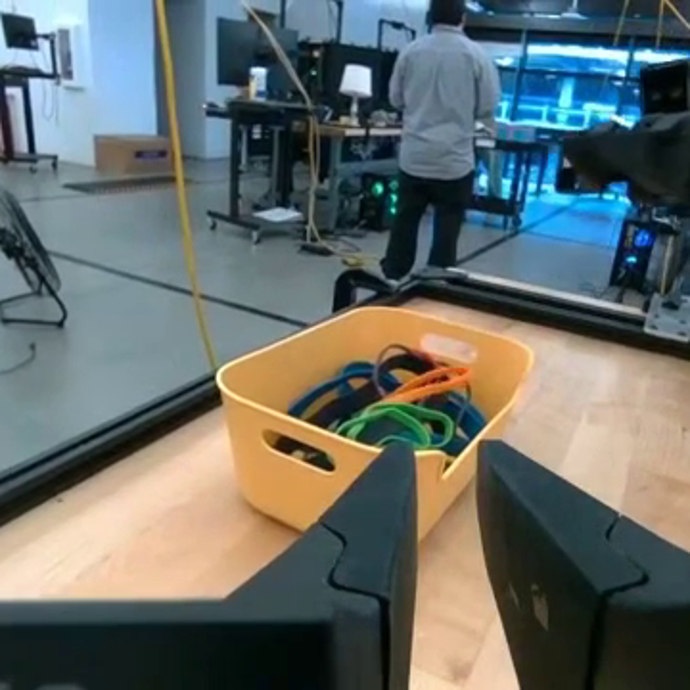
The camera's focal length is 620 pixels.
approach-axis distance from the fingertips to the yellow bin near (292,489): 18.8 cm
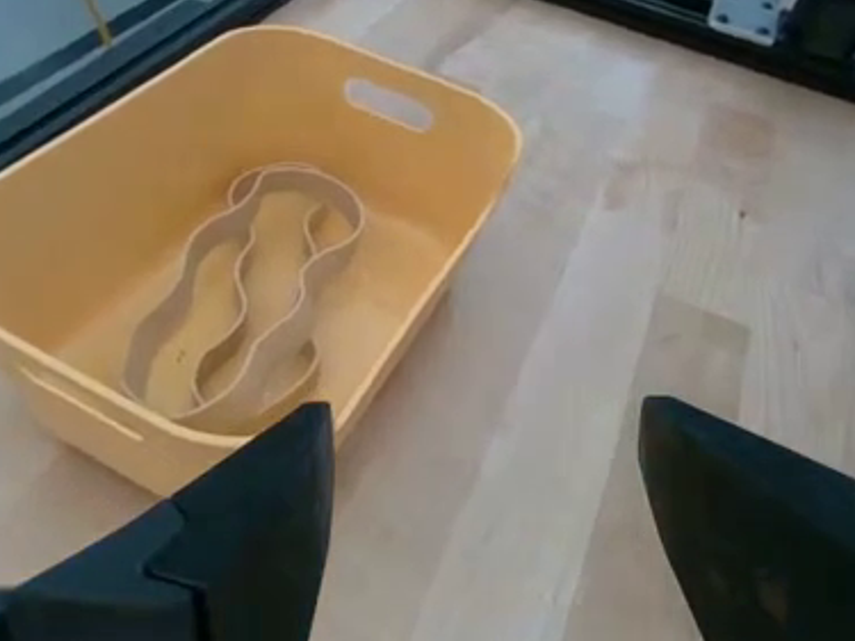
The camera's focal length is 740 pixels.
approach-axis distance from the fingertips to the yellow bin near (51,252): 16.7 cm
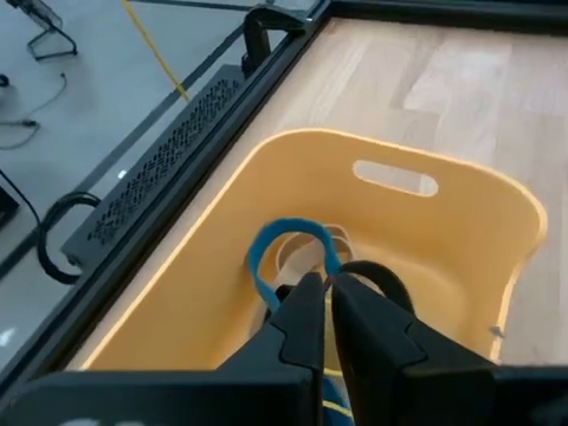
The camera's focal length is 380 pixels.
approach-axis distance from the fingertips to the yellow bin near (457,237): 9.7 cm
